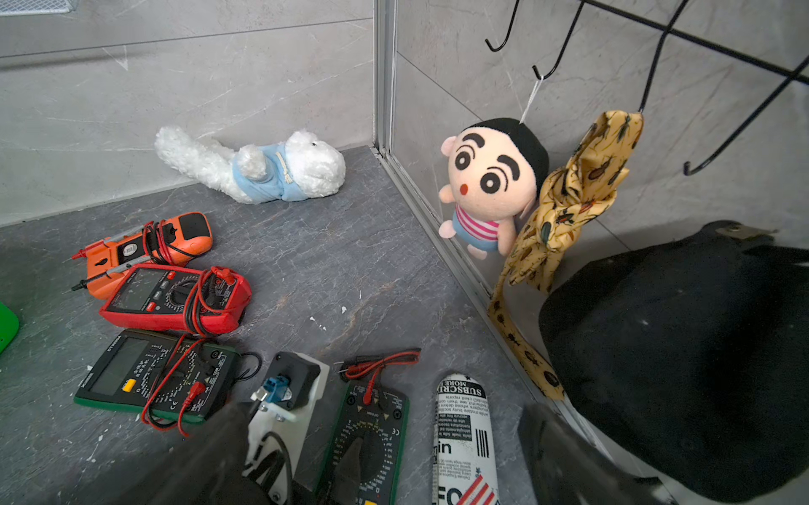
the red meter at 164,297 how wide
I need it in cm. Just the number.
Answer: 8.2
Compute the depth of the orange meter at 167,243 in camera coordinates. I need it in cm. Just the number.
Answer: 43.2
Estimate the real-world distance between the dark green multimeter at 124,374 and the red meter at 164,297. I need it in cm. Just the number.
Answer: 9.0
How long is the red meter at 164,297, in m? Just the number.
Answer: 0.175
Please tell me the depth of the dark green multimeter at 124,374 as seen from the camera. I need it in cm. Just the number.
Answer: 33.5
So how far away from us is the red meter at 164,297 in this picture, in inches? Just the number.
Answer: 14.7
